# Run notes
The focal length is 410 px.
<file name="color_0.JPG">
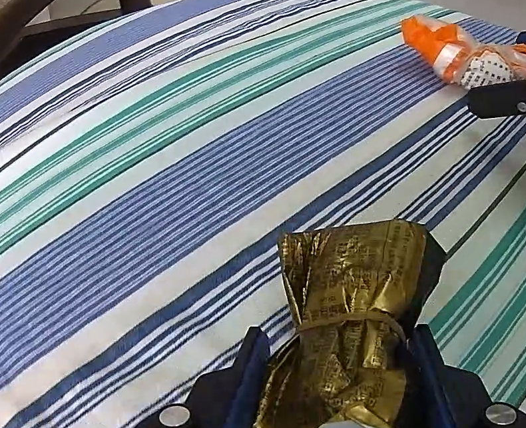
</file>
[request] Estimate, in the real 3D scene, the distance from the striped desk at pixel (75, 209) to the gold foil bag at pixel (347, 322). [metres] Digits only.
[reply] 0.152
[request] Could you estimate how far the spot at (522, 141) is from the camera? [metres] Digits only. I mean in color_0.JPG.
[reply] 0.204
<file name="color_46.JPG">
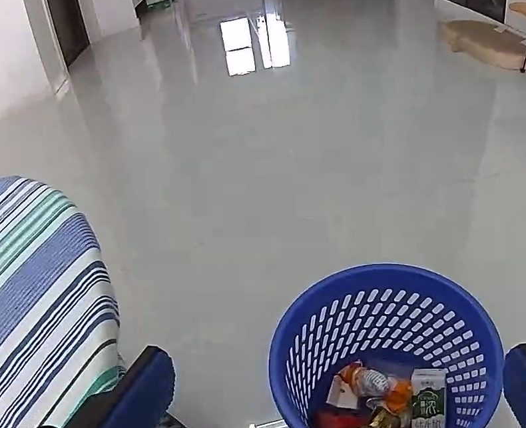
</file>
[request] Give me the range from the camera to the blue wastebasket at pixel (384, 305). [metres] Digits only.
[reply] 0.509
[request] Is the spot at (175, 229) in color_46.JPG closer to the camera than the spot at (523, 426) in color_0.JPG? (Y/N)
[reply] N.
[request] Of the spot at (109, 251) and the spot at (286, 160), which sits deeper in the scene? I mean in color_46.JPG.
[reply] spot at (286, 160)
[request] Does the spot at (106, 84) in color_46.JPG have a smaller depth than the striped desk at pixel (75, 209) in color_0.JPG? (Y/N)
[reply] N.
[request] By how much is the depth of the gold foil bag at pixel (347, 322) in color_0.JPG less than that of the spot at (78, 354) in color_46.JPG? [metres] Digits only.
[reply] 0.104
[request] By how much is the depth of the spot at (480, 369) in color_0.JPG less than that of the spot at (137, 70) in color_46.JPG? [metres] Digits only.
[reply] 2.091
